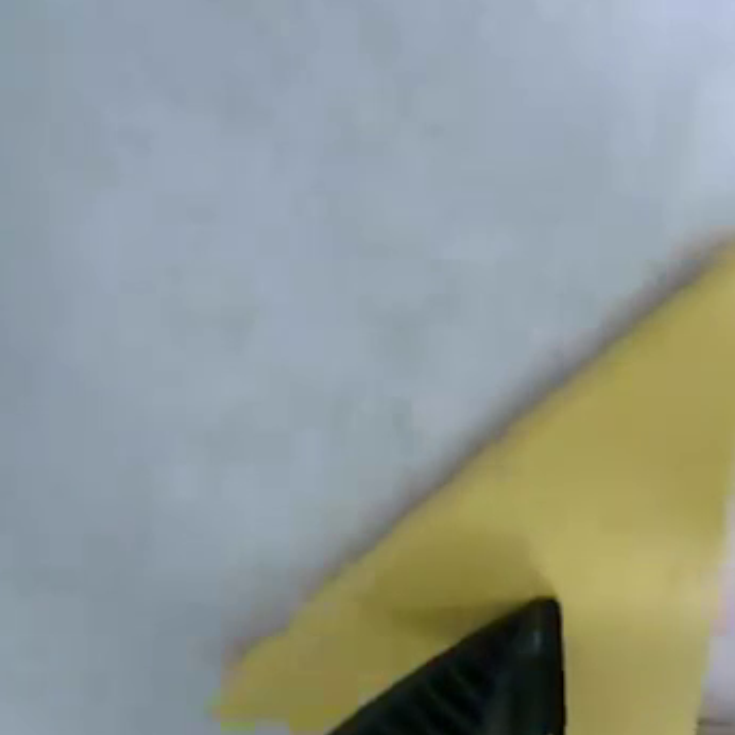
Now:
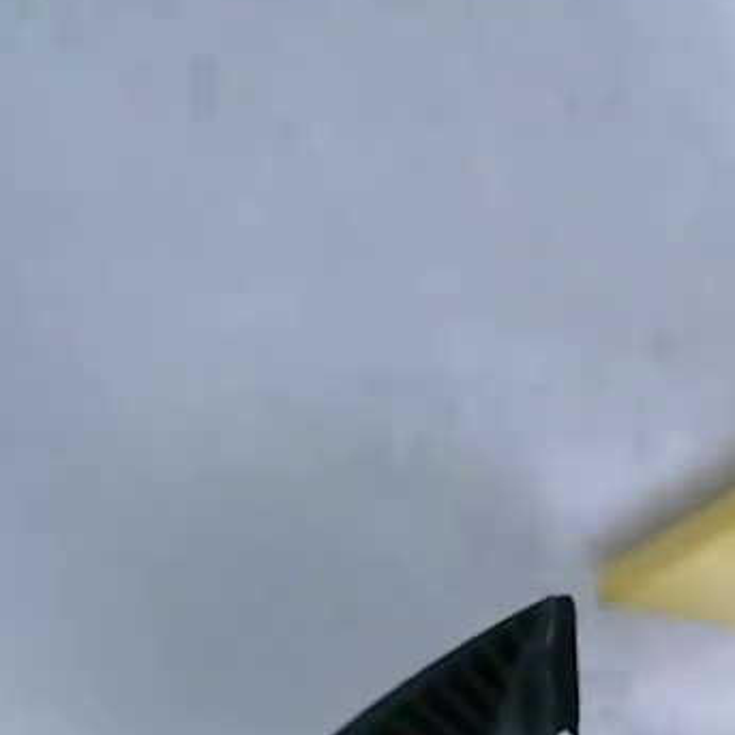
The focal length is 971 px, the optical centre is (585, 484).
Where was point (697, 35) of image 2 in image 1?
out of view
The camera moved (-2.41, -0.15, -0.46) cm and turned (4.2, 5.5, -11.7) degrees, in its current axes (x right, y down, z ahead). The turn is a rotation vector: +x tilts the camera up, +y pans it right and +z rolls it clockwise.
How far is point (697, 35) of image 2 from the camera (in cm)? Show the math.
Match in image 1: out of view, so can't triangulate
Depth ≈ 12.5 cm
